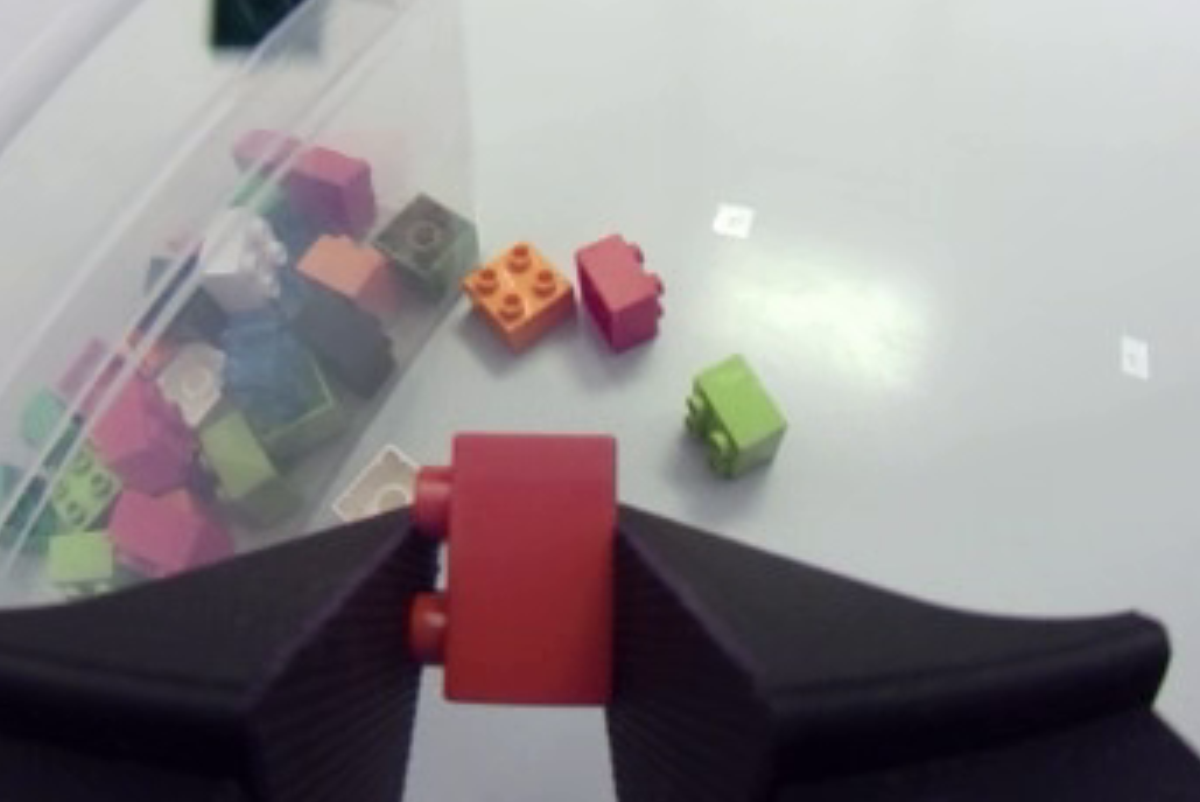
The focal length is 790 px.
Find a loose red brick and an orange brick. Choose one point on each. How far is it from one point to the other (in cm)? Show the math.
Loose red brick: at (617, 292), depth ~ 28.5 cm
Orange brick: at (516, 292), depth ~ 30.1 cm
Gap across the image ~ 3.7 cm
Depth gap = 30.1 - 28.5 = 1.6 cm
Distance = sqrt(gap across the image**2 + depth gap**2) = sqrt(3.7**2 + 1.6**2) = 4.0 cm
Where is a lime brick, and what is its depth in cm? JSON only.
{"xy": [736, 411], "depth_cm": 25.3}
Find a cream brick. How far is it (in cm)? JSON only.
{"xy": [376, 481], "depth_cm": 27.1}
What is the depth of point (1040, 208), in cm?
31.0
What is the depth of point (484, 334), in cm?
32.0
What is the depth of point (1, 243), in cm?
27.2
